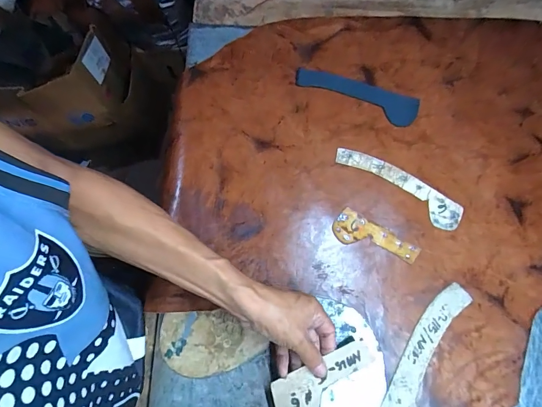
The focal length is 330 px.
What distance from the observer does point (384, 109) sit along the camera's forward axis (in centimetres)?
54.3

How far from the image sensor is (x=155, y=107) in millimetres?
1613

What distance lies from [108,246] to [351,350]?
0.971ft

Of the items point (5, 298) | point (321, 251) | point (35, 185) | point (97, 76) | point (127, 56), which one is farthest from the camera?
point (127, 56)

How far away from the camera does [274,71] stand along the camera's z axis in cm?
57.2

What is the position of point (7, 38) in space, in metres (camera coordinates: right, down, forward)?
(-1.074, -0.671, 1.351)

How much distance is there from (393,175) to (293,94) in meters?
0.213

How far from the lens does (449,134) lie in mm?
521

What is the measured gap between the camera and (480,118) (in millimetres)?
531

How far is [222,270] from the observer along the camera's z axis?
0.351 m

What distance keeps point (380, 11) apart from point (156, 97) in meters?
1.232

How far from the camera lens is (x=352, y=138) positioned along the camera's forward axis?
1.725ft

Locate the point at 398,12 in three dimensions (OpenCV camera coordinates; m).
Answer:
(0.238, -0.356, 0.617)

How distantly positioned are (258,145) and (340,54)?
22.4 centimetres

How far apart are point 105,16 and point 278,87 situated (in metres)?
1.101

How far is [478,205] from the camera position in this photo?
1.592 feet

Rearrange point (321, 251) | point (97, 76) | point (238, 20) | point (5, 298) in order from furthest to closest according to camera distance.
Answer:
point (97, 76) → point (238, 20) → point (321, 251) → point (5, 298)

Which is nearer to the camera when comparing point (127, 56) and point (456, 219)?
point (456, 219)

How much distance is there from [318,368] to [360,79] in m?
0.452

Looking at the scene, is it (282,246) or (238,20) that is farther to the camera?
(238,20)

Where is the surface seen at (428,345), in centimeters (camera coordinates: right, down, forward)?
(19.8, 17.9, 41.9)

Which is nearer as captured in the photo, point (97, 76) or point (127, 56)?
point (97, 76)

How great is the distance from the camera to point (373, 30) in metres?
0.599
